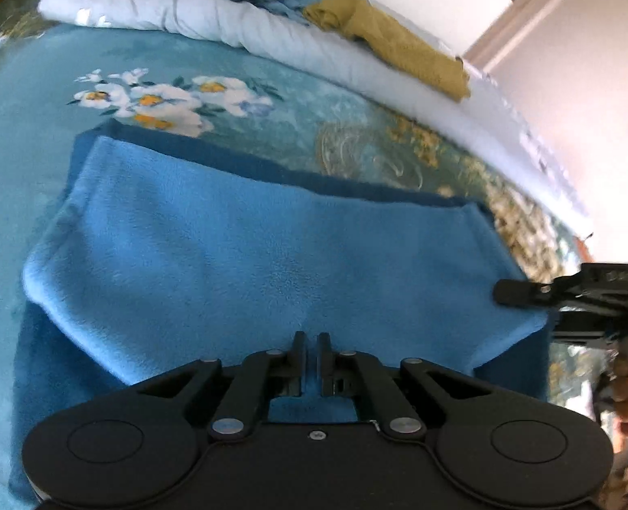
The offset in depth of the point at (495, 66) relative to the point at (93, 100) is 213.9cm.
The offset in depth of the point at (179, 93) relative to the point at (122, 222) is 13.4cm.
The offset in depth of the point at (237, 270) relative to the point at (170, 359) is 3.8cm.
The z-distance from the camera to the point at (387, 326) is 17.0cm.
The distance separating the point at (179, 93) and the point at (495, 66) is roughly 350.3cm.
The distance from the point at (387, 326) to the point at (237, 270) is 9.0cm.
